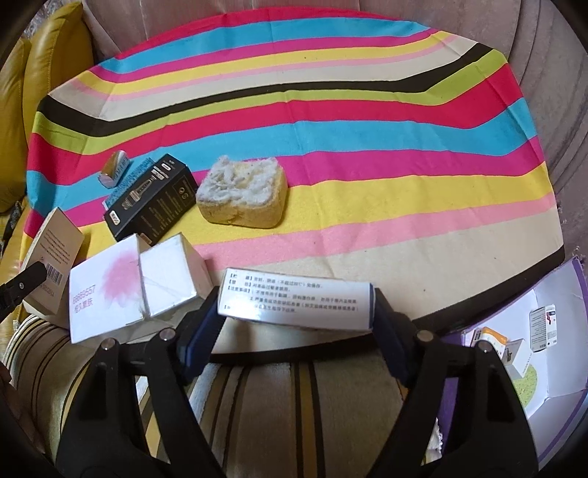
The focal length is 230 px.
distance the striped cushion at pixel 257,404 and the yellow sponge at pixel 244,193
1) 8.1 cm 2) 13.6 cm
2
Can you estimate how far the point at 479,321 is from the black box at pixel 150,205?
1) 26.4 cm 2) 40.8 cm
1
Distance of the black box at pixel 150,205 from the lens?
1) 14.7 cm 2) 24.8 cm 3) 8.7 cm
1
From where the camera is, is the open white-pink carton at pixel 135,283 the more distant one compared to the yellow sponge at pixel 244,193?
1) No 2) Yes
1
